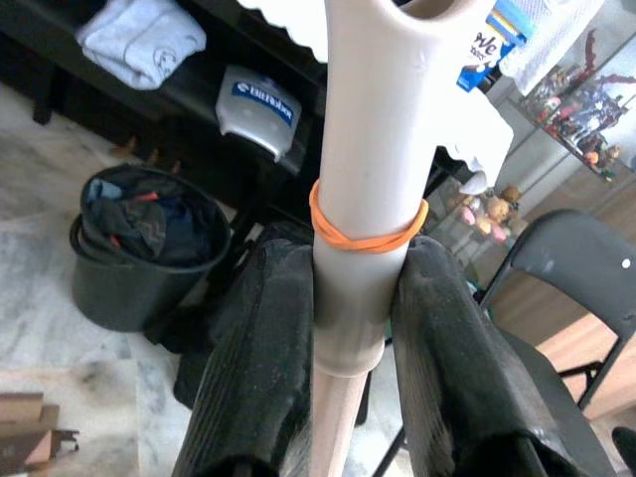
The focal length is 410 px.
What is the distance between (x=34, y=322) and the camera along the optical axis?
0.82 meters

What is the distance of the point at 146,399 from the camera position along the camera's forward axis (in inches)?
33.34

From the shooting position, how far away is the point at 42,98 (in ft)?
3.66

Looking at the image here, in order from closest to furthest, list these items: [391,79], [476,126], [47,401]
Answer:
[391,79], [47,401], [476,126]

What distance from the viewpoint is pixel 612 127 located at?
50.50 inches

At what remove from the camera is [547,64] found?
41.50 inches

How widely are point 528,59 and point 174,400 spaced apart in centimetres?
122.1

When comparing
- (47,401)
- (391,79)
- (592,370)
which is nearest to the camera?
(391,79)

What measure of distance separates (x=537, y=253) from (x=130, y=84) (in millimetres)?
936

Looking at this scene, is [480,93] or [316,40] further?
[480,93]

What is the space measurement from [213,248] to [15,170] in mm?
589

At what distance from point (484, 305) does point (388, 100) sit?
0.94m

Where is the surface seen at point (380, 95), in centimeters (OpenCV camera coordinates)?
(0.9, -2.2, 6.2)

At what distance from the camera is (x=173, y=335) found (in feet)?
3.06

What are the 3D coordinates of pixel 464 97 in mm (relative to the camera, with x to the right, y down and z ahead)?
(325, -316, 900)

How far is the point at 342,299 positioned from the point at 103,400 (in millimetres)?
896

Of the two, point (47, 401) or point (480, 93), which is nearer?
point (47, 401)

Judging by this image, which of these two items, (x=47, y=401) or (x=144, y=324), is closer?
(x=47, y=401)

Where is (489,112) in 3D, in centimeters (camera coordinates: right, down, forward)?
(39.1, -29.1, 92.4)

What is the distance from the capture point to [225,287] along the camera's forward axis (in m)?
0.93

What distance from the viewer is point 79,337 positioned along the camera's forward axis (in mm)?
853

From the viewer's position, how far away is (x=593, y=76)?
1.19m

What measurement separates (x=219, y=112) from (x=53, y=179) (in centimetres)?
56.1
